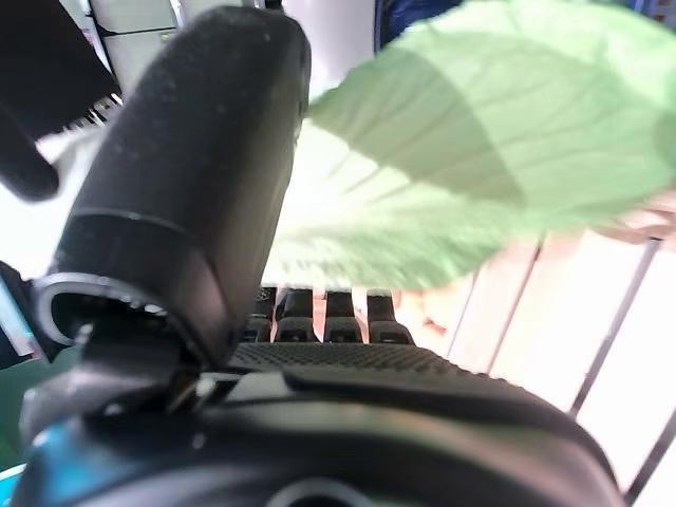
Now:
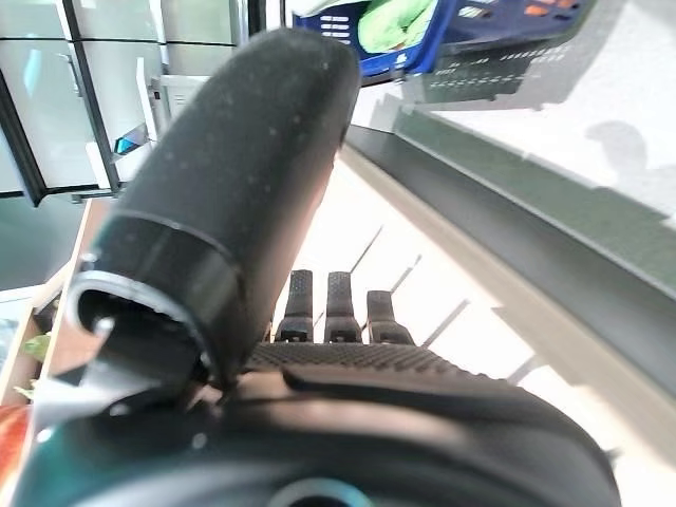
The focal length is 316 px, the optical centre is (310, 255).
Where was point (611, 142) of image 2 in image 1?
out of view
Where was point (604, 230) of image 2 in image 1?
out of view
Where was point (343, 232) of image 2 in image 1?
[572, 277]
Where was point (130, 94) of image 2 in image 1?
hidden
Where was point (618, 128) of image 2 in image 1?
out of view
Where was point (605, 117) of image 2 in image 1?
out of view
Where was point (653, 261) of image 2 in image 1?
out of view
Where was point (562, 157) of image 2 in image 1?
out of view
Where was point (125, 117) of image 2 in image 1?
hidden
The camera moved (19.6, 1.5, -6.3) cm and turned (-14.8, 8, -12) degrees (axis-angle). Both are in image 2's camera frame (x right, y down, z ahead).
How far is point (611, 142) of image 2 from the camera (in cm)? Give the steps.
Same point in image 1: out of view, so can't triangulate
Depth ~ 48.4 cm
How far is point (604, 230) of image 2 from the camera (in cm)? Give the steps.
Same point in image 1: out of view, so can't triangulate
Depth ~ 50.9 cm
